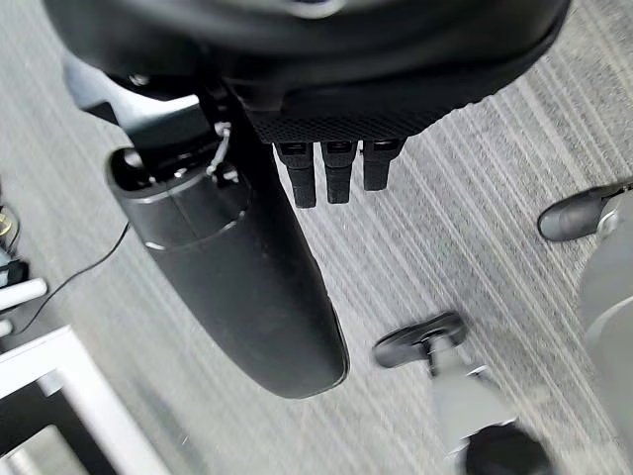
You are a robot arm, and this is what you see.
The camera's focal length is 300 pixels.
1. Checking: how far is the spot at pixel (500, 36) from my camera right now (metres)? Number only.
0.044
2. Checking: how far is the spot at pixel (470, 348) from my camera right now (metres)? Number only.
0.605
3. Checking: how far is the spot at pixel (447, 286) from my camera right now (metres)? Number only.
0.592
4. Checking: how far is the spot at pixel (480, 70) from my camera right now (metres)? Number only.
0.049
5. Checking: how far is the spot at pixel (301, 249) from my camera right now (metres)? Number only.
0.081
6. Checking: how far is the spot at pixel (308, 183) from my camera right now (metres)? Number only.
0.157
